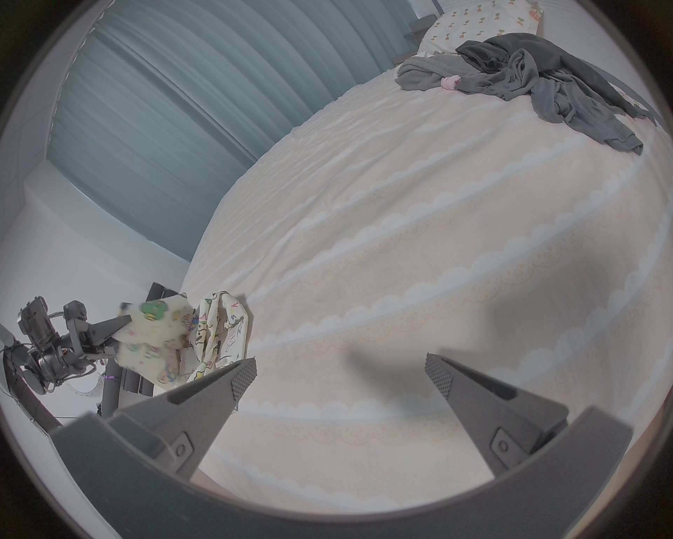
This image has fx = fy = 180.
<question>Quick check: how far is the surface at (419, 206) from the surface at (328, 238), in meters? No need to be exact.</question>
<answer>0.11 m</answer>
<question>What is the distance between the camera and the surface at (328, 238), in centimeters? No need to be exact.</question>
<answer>22 cm</answer>
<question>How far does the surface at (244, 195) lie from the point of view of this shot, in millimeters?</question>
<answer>700 mm</answer>
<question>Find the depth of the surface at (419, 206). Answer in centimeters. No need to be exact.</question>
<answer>17 cm</answer>
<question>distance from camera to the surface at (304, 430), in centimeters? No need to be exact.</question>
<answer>12 cm</answer>
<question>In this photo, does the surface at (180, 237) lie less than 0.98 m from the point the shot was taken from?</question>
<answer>no</answer>
